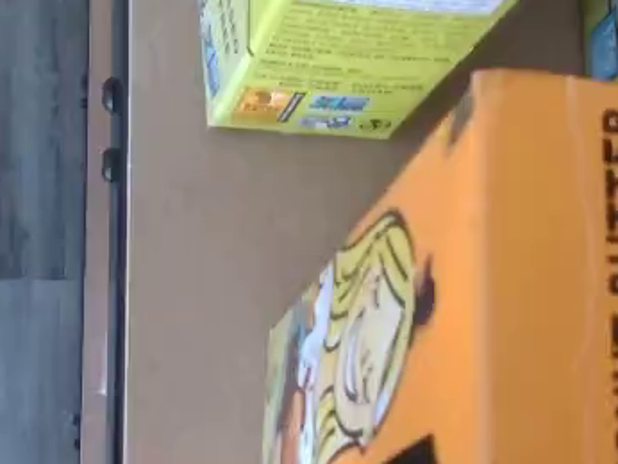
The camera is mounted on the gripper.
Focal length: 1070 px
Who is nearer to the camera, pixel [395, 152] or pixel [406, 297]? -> pixel [406, 297]
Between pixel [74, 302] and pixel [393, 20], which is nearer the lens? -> pixel [393, 20]
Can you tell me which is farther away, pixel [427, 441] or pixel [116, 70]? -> pixel [116, 70]
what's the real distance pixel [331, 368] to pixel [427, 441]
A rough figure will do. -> 5 cm
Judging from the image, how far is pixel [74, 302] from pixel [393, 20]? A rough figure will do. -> 79 cm
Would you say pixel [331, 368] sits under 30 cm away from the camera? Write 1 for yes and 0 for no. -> 1
